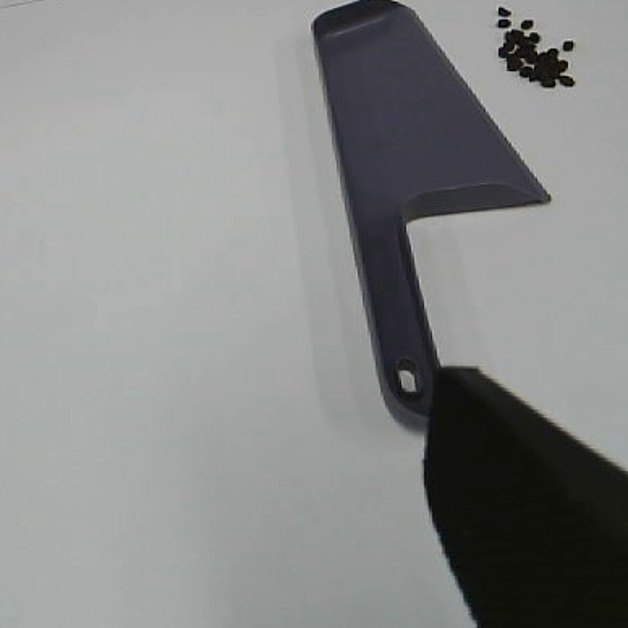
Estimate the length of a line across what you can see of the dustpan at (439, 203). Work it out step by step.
Actual span ≈ 10.9 cm
Opposite edges: (350, 221), (539, 184)
Span in the image = √((539 - 350)² + (221 - 184)²) = 193 px
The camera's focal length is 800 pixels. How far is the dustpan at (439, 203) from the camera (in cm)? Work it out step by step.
Depth = focal length × actual span / span in the image = 800 × 10.9 / 193 = 45.2 cm
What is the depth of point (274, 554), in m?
0.346
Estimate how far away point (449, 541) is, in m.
0.112
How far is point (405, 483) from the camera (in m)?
0.359
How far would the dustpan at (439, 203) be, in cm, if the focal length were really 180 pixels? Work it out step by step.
Depth = focal length × actual span / span in the image = 180 × 10.9 / 193 = 10.2 cm
